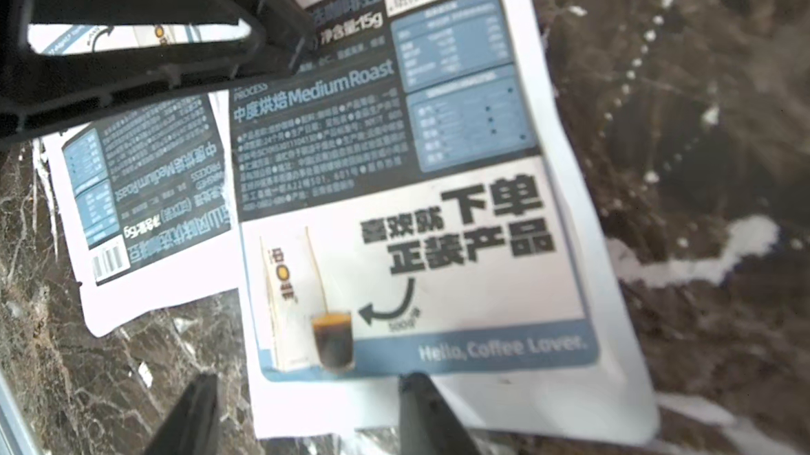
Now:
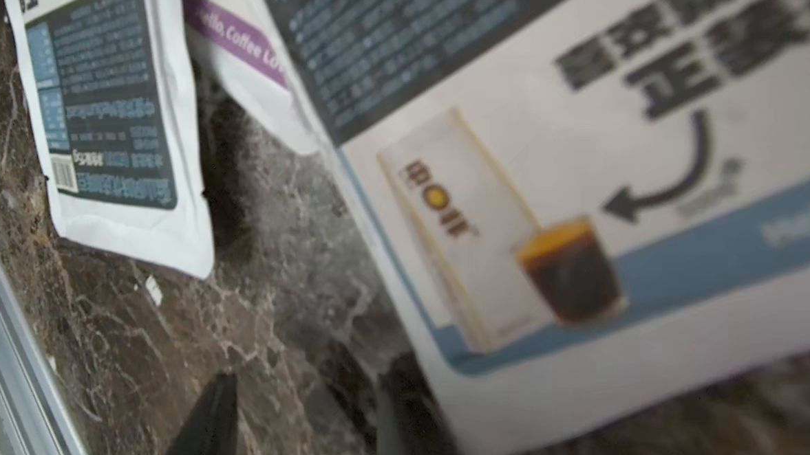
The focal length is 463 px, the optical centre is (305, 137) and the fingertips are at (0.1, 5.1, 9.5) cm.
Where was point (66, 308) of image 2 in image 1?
[65, 402]
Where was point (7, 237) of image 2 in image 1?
[9, 344]
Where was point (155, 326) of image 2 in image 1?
[147, 406]
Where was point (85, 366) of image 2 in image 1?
[81, 454]
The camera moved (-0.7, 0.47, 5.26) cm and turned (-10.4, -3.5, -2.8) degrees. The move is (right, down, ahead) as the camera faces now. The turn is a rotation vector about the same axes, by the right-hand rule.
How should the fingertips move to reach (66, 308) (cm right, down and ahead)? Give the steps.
Same point in image 1: (65, 402)
Lens distortion: small
Corrected for the turn = (65, 402) rotated by (10.4, 3.5, 2.8) degrees = (107, 285)
Shift in x = 107 - 66 = 41 px
Pixels from centre = 107 - 305 = -198 px
Depth = (focal length · move right - pixels from centre · move ahead) / shift = (463 · (-0.7) - (-198) · 5.26) / 41 = (-324.1 - (-1041.48)) / 41 = 717.38 / 41 = 17.5 cm
Right of the camera ≈ -9.0 cm
Down from the camera ≈ 6.1 cm
Offset = (right, down, depth) - fingertips = (-9.0, 6.1, 17.5) - (0.1, 5.1, 9.5) = (-9.1, 1.0, 8.0) cm
If I closed now, would that point be between the fingertips? no
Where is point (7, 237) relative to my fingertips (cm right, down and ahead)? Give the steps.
Same point in image 1: (9, 344)
Lens distortion: small
Corrected for the turn = (9, 344) rotated by (10.4, 3.5, 2.8) degrees = (56, 232)
Shift in x = 56 - 7 = 49 px
Pixels from centre = 56 - 305 = -249 px
Depth = (focal length · move right - pixels from centre · move ahead) / shift = (463 · (-0.7) - (-249) · 5.26) / 49 = (-324.1 - (-1309.74)) / 49 = 985.64 / 49 = 20.1 cm
Right of the camera ≈ -12.9 cm
Down from the camera ≈ 4.1 cm
Offset = (right, down, depth) - fingertips = (-12.9, 4.1, 20.1) - (0.1, 5.1, 9.5) = (-13.0, -1.0, 10.6) cm
If I closed now, would that point be between the fingertips? no
